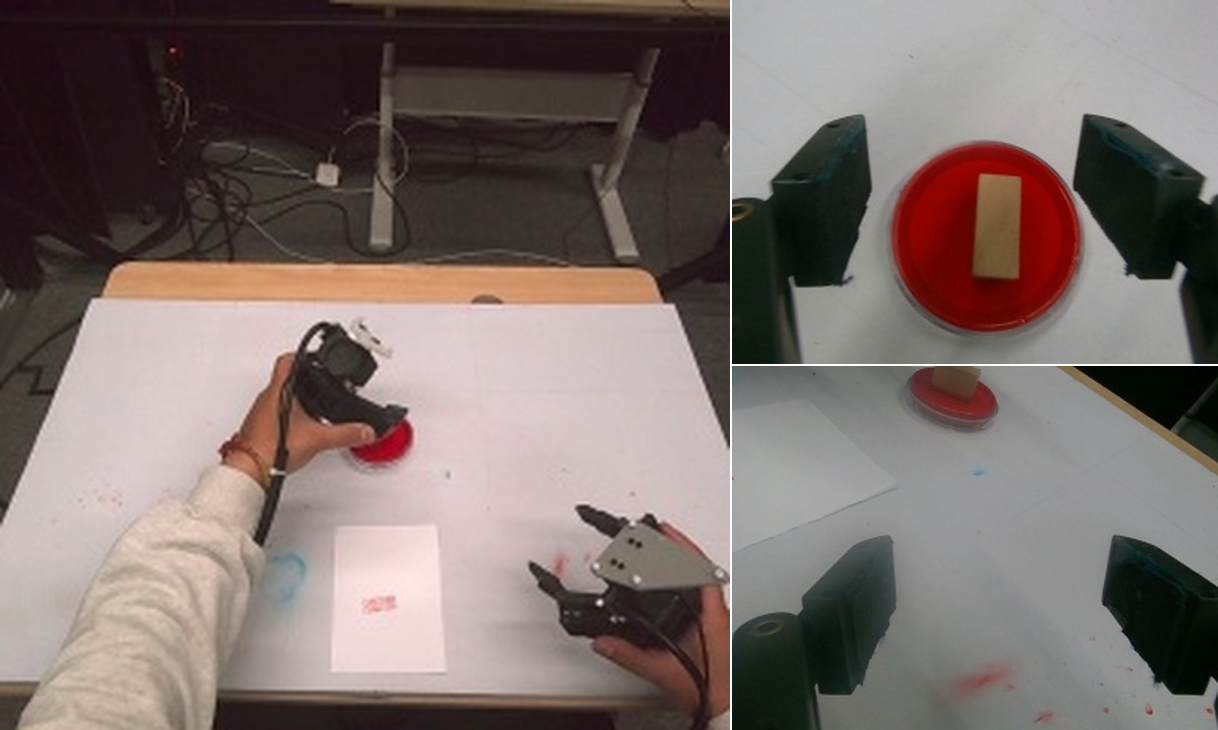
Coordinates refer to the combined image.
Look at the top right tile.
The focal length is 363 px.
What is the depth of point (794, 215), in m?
0.074
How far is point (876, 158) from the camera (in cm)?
17.2
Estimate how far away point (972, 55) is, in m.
0.192
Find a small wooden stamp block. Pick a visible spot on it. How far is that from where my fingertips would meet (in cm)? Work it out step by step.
Where the fingertips would meet: pixel (971, 149), depth ≈ 10.8 cm
Small wooden stamp block: pixel (997, 225), depth ≈ 12.3 cm
Forward = object depth − fingertip depth = 12.3 − 10.8 = 1.5 cm
Right of the fingertips ≈ 1.0 cm
Down from the fingertips ≈ 2.5 cm
Distance = √(forward² + right² + down²) = √(1.5² + 1.0² + 2.5²) = 3.1 cm
